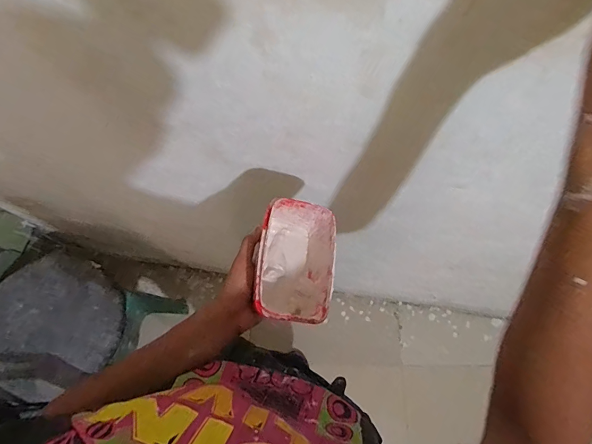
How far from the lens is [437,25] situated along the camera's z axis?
32.4 cm

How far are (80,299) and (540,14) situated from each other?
1.093 m

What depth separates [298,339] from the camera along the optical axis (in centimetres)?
152.3

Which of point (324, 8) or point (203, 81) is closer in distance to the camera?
point (324, 8)

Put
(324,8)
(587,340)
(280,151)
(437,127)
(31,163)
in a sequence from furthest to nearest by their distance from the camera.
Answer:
1. (31,163)
2. (280,151)
3. (437,127)
4. (324,8)
5. (587,340)

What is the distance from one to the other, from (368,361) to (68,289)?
43.24 inches

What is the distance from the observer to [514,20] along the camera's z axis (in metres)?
0.308

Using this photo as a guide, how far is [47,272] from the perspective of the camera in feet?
3.431

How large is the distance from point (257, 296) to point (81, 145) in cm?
100.0

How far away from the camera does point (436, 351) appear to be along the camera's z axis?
1481 millimetres

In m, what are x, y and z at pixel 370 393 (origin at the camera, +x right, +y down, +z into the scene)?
(0.290, 0.665, 1.489)

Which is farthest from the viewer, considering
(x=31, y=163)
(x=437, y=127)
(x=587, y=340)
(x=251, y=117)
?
(x=31, y=163)

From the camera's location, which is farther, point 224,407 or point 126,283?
point 126,283

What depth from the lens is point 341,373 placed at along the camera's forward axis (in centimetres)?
151.3

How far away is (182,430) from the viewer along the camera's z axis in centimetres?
30.2

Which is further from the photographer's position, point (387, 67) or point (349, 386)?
point (349, 386)

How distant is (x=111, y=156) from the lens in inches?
50.21

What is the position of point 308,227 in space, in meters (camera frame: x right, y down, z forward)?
(0.019, 0.008, 0.580)

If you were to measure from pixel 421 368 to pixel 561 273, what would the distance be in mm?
1374

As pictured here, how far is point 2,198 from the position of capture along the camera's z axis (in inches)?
43.54

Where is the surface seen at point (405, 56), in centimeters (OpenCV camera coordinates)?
(10.3, -15.6, 36.0)

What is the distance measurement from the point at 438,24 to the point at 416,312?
1.395m

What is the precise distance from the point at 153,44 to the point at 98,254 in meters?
1.292
